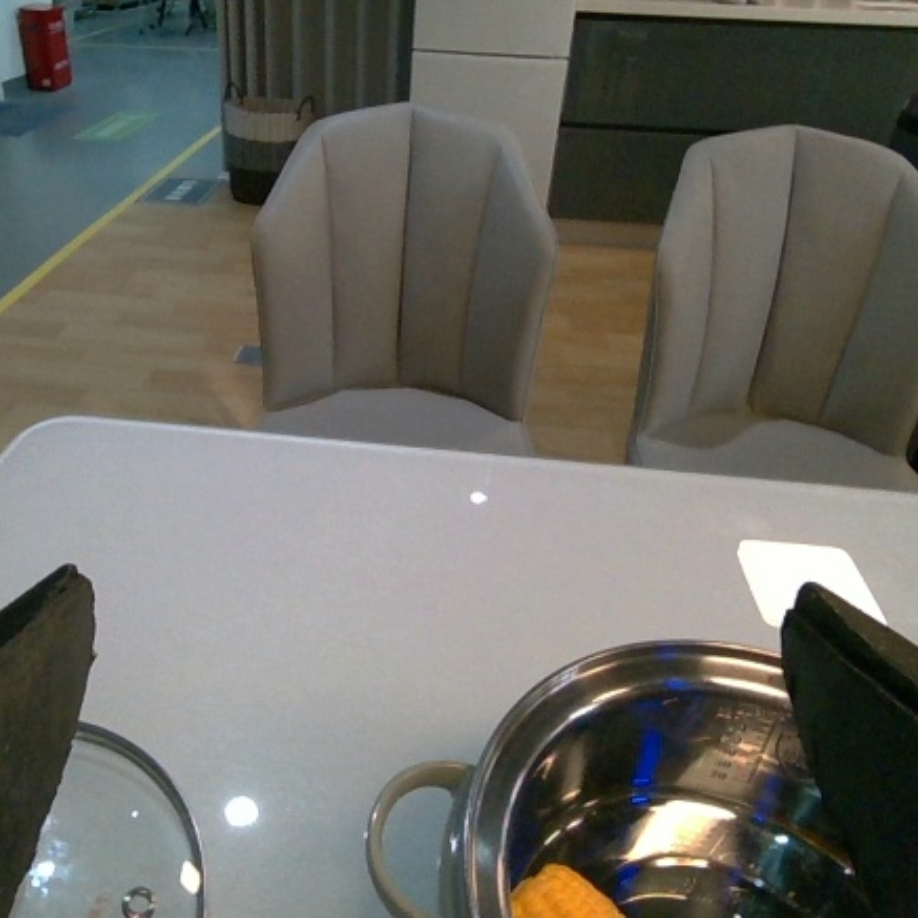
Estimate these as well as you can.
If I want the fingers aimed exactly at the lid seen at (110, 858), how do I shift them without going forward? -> The end effector points straight at the lid seen at (110, 858) after shifting 6 inches left and 14 inches down.
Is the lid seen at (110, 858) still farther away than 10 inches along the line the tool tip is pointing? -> No.
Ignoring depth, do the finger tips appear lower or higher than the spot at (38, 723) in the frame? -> In the frame, the finger tips appear higher than the spot at (38, 723).
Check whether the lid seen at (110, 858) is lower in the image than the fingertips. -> Yes.
